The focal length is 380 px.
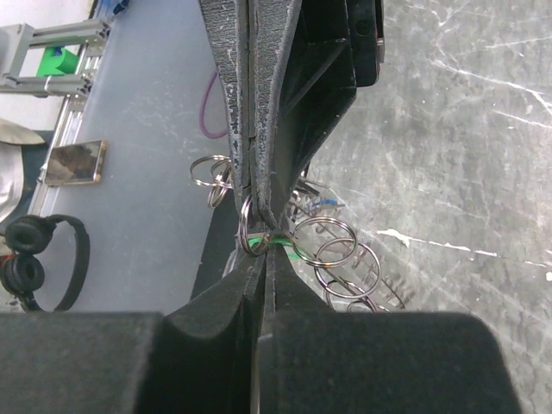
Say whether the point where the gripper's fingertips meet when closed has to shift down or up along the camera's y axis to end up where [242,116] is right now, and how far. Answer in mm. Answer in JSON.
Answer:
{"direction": "up", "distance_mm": 47}

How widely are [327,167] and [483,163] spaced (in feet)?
0.54

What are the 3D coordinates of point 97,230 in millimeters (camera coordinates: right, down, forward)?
(-297, 39, 623)

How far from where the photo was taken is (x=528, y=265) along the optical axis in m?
0.33

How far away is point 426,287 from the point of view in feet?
1.19

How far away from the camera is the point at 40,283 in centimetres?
65.1

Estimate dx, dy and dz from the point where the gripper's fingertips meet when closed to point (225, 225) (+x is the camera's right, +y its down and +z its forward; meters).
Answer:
(-0.062, 0.006, 0.343)

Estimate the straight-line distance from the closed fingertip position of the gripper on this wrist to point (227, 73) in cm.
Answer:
6.8

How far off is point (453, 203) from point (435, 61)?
6.35 inches

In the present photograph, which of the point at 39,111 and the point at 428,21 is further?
the point at 39,111

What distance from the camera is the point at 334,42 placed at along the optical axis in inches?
5.77

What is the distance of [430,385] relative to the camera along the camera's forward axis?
0.03 meters

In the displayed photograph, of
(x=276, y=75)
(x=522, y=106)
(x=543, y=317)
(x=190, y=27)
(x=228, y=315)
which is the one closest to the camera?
(x=228, y=315)

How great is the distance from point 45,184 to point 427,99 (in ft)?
2.28

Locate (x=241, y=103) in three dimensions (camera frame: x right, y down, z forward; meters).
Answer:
(-0.011, -0.033, 0.119)

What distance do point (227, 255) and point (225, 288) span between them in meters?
0.39

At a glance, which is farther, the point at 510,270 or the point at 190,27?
the point at 190,27

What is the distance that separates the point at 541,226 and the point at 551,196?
0.03 meters

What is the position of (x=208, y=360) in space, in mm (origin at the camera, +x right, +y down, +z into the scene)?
(-9, 19, 47)

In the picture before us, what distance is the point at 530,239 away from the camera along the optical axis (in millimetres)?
330

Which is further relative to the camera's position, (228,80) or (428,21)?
(428,21)

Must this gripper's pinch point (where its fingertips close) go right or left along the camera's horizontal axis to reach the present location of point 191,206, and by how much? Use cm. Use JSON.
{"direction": "left", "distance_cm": 11.5}

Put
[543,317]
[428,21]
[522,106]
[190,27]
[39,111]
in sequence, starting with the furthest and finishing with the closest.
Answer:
[39,111] → [190,27] → [428,21] → [522,106] → [543,317]

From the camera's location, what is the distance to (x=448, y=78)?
39.7 cm

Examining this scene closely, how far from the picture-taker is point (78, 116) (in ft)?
2.40

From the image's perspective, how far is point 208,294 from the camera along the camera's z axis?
3.63 inches

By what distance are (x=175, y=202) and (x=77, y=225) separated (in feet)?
0.67
